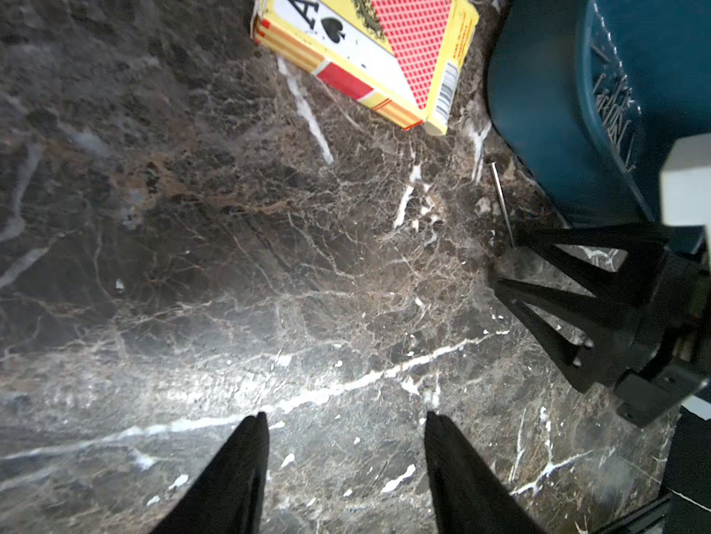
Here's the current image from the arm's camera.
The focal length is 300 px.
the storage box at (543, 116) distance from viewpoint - 18cm
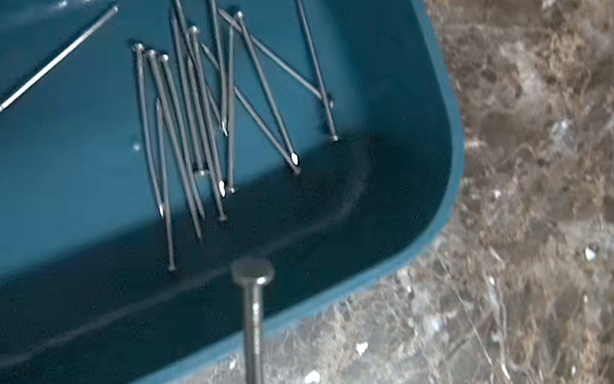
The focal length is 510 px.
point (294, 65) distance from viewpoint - 26cm
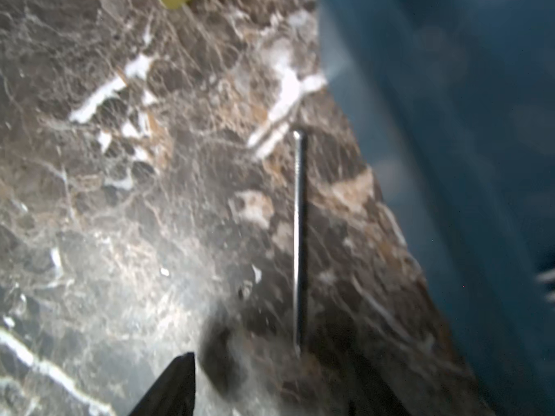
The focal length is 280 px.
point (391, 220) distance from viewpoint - 10cm
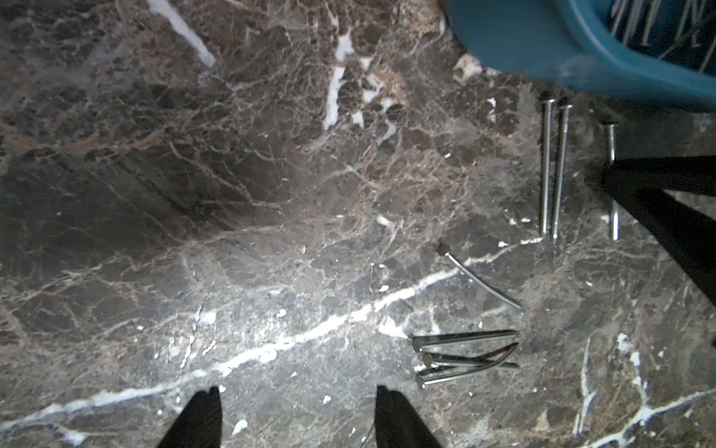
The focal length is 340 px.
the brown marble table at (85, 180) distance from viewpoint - 11cm
